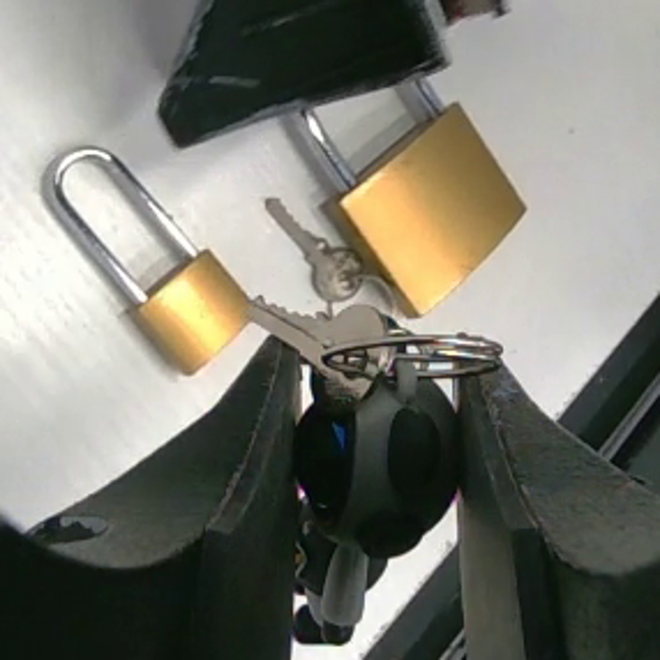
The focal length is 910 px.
Q1. From this photo, how wide is the padlock at [195, 310]?
A1. Best guess: 2.6 cm.

Q2. Could you tell me how far apart the key at [338, 268] and the padlock at [195, 310] really are?
A2. Just about 5.7 cm.

Q3. What is the real-world size of the padlock at [195, 310] at its longest?
A3. Best guess, 7.3 cm.

